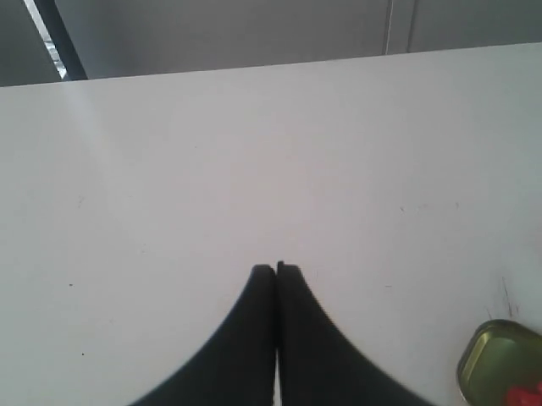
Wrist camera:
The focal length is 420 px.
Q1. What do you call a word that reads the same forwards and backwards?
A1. A palindrome

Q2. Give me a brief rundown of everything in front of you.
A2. I see a mostly bare white surface with a few small dark specks and faint scuffs, and a grey area beyond its far edge. My dark gripper points up from the bottom of the view. At the lower right, a metallic, gold-toned container or lid with rounded corners is partly cut off, with something red in it.

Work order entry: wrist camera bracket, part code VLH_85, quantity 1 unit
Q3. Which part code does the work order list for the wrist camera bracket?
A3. VLH_85

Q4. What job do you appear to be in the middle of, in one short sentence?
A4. It isn't clear from this one view, but I may be about to handle the item at the lower right edge.

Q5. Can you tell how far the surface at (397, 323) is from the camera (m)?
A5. 0.343 meters

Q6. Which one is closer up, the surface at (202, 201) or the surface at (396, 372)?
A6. the surface at (396, 372)

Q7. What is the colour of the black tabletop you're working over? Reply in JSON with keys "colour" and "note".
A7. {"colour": "white", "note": "The surface is white, not black."}

